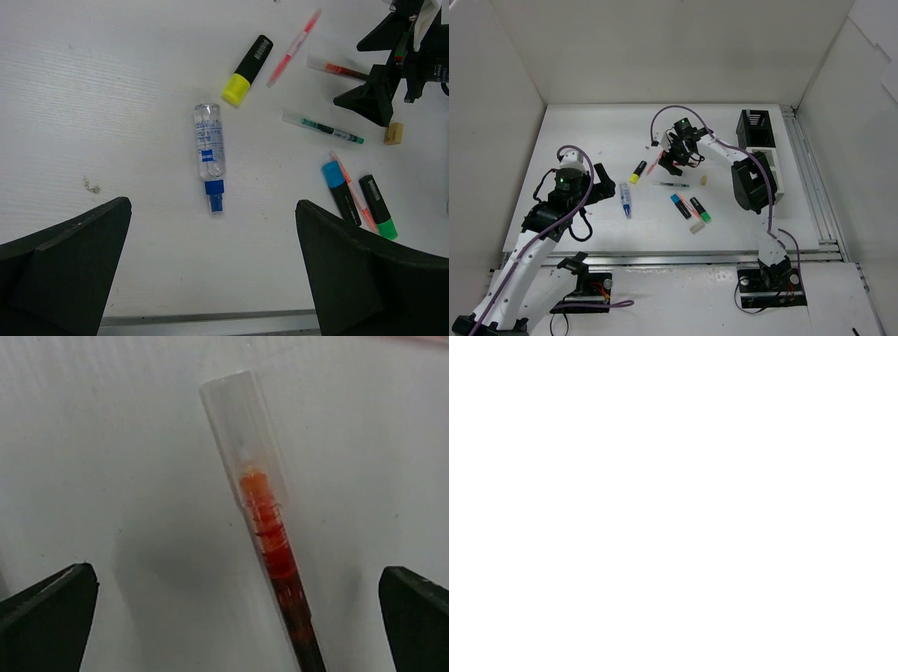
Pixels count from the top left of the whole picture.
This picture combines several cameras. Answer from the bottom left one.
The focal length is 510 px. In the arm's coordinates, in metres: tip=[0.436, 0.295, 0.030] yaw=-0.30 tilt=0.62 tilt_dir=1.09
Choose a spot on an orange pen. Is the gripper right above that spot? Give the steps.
Orange pen: pixel (280, 585)
Where the gripper would land: (229, 554)
Gap right in the image ≈ 0.017 m
Gap up in the image ≈ -0.010 m
Image right, in the arm's axes = (cos(yaw), sin(yaw)) = (cos(-0.30), sin(-0.30)) = (0.955, -0.296)
Image up, in the arm's axes = (-sin(yaw), cos(yaw)) = (0.296, 0.955)
Move = gap right × image right + gap up × image up = 0.017 × (0.955, -0.296) + (-0.010) × (0.296, 0.955) = (0.013, -0.015) m
New position = tip + move = (0.436, 0.295) + (0.013, -0.015) = (0.449, 0.280) m
Length of the move = √(0.013² + (-0.015)²) = 0.01985 m
Lined up (within 0.02 m)? 0.01985 < 0.02, so yes
